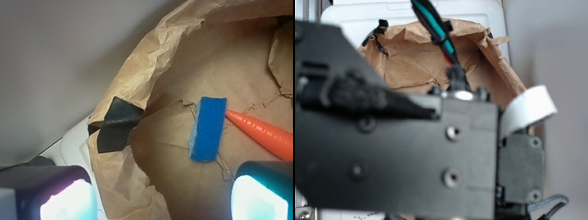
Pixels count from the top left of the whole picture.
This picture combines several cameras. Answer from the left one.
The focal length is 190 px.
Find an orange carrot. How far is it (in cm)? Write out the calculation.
Location: (266, 136)
Edge pixels: (261, 145), (271, 124)
Apparent size = sqrt((271 - 261)^2 + (145 - 124)^2) = 23 px
Real size: about 2.5 cm
Depth = focal length * real size / apparent size = 190 * 2.5 / 23 = 20.7 cm
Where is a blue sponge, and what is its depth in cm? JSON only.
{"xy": [208, 127], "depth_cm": 19.8}
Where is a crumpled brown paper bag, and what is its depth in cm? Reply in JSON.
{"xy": [155, 58], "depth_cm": 13.4}
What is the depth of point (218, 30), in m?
0.207
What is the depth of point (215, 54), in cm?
22.3
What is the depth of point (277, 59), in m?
0.206
